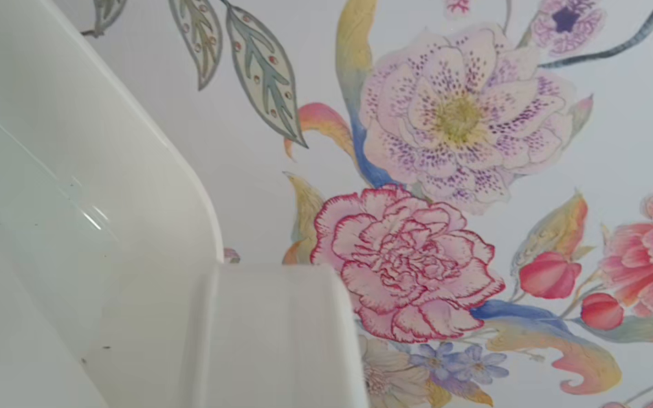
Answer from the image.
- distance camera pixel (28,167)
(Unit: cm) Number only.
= 24.5
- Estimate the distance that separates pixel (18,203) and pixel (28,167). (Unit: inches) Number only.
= 0.9
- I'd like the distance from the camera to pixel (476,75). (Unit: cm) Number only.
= 28.3
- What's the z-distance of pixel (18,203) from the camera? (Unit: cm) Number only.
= 23.3
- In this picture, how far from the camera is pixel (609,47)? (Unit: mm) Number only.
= 271
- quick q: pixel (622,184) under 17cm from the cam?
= Nope.
